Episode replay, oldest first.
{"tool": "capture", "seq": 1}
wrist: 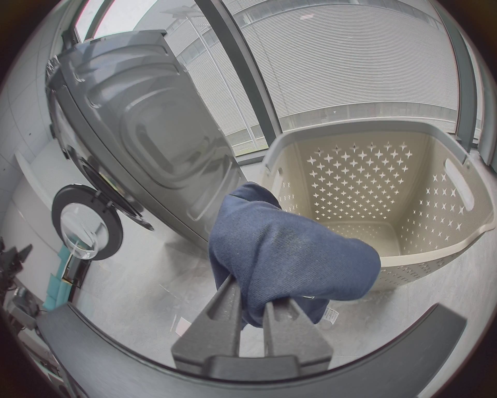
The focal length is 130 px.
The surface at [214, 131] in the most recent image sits 44.9 centimeters from the camera.
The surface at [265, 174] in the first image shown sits 20.7 centimeters from the camera.
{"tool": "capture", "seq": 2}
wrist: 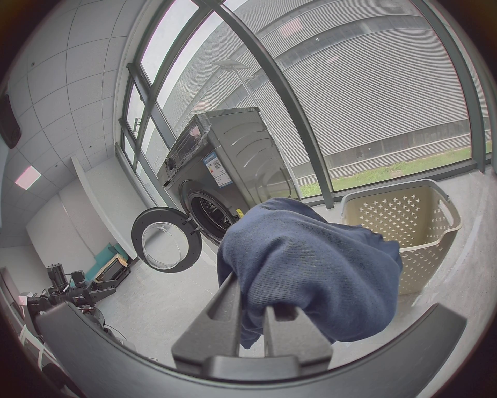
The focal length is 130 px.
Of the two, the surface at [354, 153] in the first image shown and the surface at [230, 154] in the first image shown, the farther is the surface at [230, 154] in the first image shown.
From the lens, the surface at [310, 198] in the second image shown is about 113.3 centimeters away.
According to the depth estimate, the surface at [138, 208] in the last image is 318.2 centimeters from the camera.
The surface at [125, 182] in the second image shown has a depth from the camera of 299.5 centimeters.
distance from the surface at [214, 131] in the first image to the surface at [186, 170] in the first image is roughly 19.9 centimeters
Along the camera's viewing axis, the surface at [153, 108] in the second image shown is 137.7 centimeters out.
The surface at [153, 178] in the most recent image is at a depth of 253.8 centimeters.
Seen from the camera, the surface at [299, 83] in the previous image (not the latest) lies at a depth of 55.3 centimeters.
